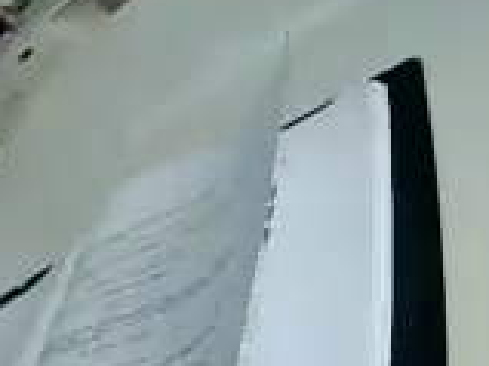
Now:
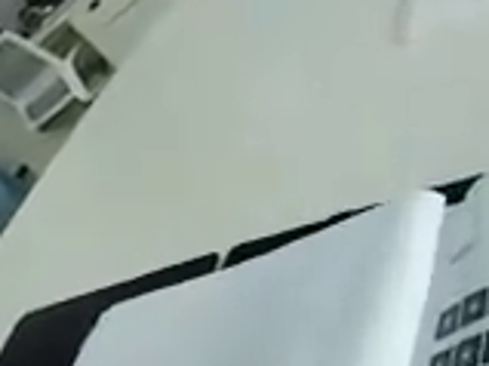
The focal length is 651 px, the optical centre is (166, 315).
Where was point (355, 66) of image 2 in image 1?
[96, 167]
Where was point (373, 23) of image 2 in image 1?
[114, 134]
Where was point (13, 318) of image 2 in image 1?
out of view
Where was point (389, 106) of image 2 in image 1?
[100, 192]
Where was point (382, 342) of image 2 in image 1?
[52, 308]
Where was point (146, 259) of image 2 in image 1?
out of view
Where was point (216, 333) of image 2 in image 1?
[4, 328]
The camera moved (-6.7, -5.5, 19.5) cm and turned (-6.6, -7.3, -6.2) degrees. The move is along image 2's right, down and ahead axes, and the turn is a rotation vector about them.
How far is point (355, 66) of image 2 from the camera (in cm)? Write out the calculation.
Match in image 1: (96, 167)
Lens distortion: too large to triangulate
Depth by eye ≈ 28.5 cm
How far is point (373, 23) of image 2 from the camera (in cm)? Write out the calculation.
Match in image 1: (114, 134)
Lens distortion: too large to triangulate
Depth by eye ≈ 30.4 cm
